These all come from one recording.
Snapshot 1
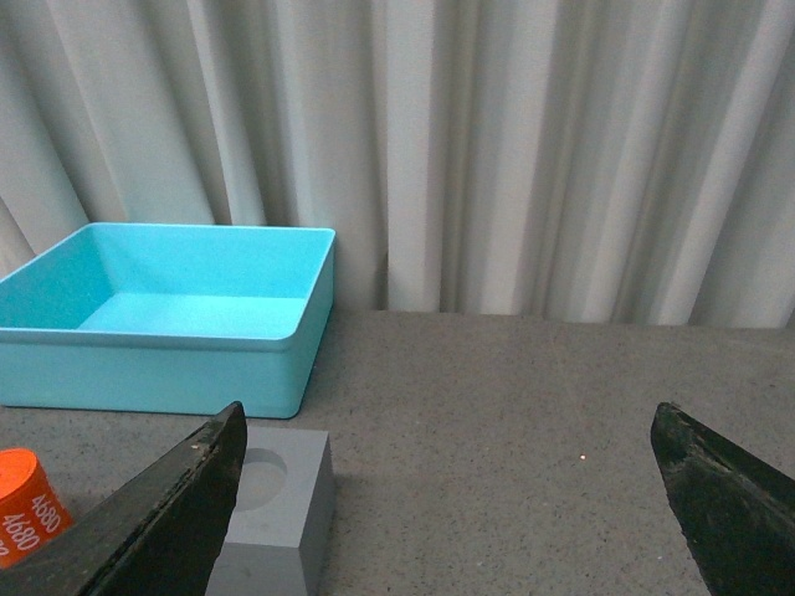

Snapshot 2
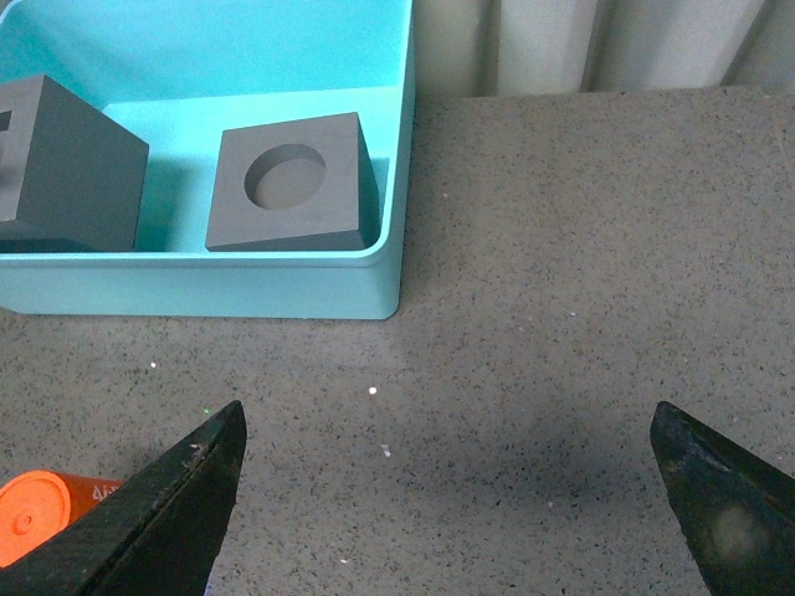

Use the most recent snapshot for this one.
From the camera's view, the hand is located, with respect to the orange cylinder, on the right.
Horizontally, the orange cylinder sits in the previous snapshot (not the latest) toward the left.
